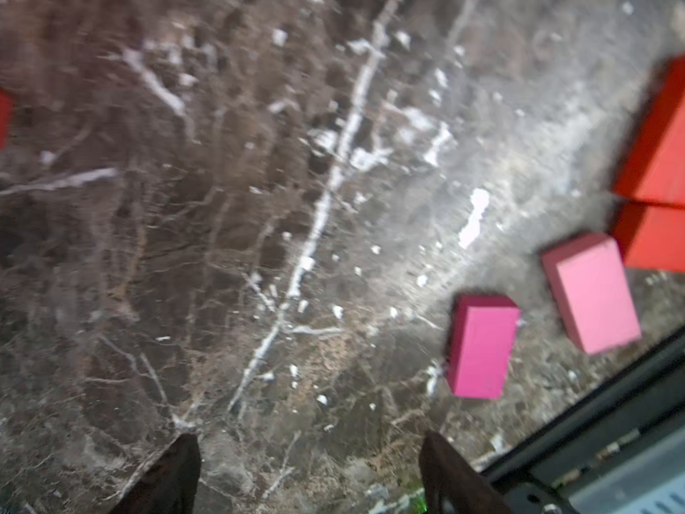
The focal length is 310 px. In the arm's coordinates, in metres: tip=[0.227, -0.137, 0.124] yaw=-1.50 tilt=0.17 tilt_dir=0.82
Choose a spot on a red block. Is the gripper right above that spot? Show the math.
Red block: at (666, 236)
Spot straight below the gripper: (328, 293)
Gap right in the image ≈ 0.167 m
Gap up in the image ≈ 0.043 m
Image right, in the arm's axes = (cos(yaw), sin(yaw)) = (cos(-1.50), sin(-1.50)) = (0.071, -0.997)
Image up, in the arm's axes = (-sin(yaw), cos(yaw)) = (0.997, 0.071)
Move = gap right × image right + gap up × image up = 0.167 × (0.071, -0.997) + 0.043 × (0.997, 0.071) = (0.055, -0.163) m
Target = tip + move = (0.227, -0.137) + (0.055, -0.163) = (0.282, -0.300) m
Distance to move = √(0.055² + (-0.163)²) = 0.172 m
Lined up (within 0.02 m)? 0.172 ≥ 0.02, so no
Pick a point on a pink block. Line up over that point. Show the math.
Pink block: at (582, 267)
Spot straight below the gripper: (328, 293)
Gap right in the image ≈ 0.133 m
Gap up in the image ≈ 0.027 m
Image right, in the arm's axes = (cos(yaw), sin(yaw)) = (cos(-1.50), sin(-1.50)) = (0.071, -0.997)
Image up, in the arm's axes = (-sin(yaw), cos(yaw)) = (0.997, 0.071)
Move = gap right × image right + gap up × image up = 0.133 × (0.071, -0.997) + 0.027 × (0.997, 0.071) = (0.036, -0.131) m
Target = tip + move = (0.227, -0.137) + (0.036, -0.131) = (0.263, -0.268) m
Distance to move = √(0.036² + (-0.131)²) = 0.136 m
Lined up before moving (within 0.02 m)? 0.136 ≥ 0.02, so no
